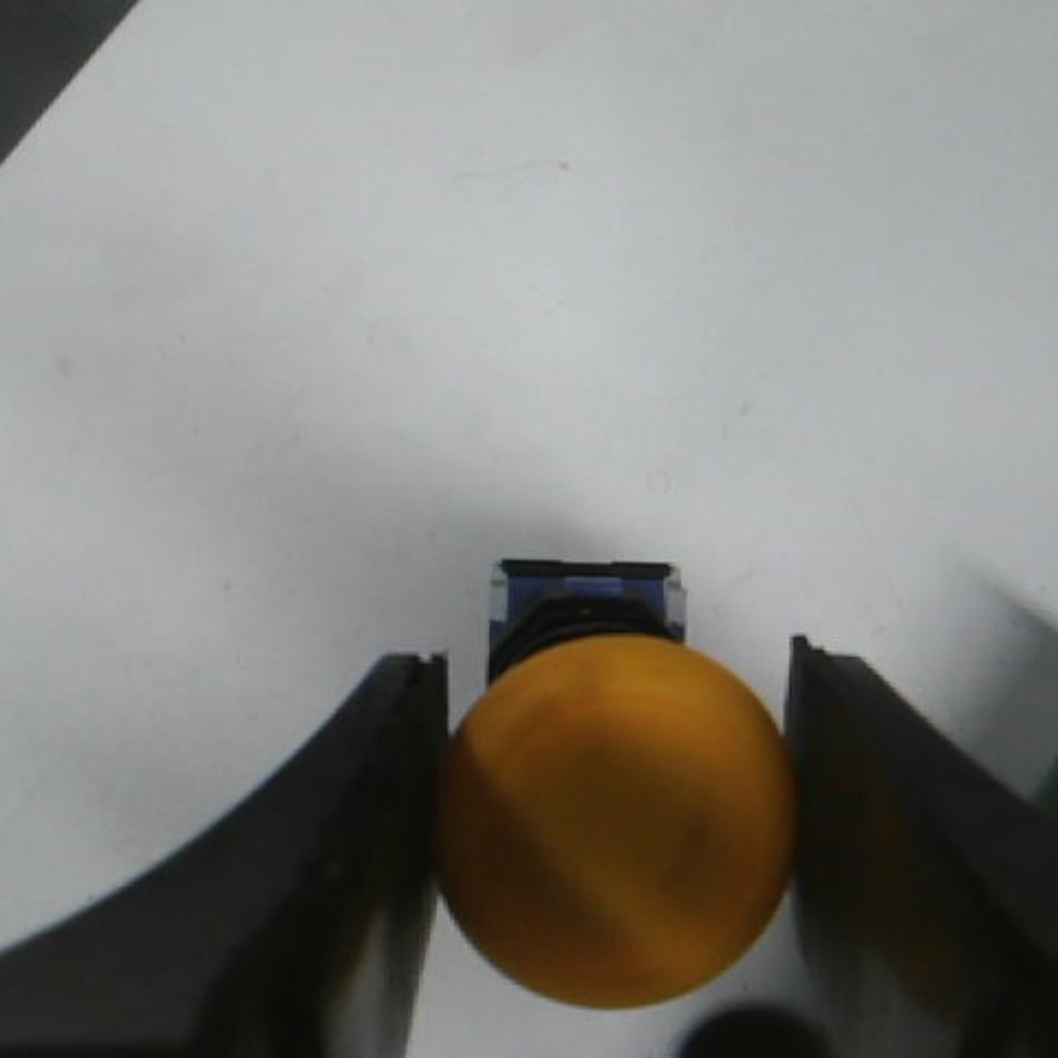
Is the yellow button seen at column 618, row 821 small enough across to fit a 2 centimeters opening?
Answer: No
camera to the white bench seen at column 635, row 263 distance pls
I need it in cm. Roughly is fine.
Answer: About 24 centimeters
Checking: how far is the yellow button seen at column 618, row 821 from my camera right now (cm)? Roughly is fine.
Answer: About 11 centimeters
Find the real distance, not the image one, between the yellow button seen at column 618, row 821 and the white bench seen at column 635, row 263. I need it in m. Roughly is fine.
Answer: About 0.16 meters
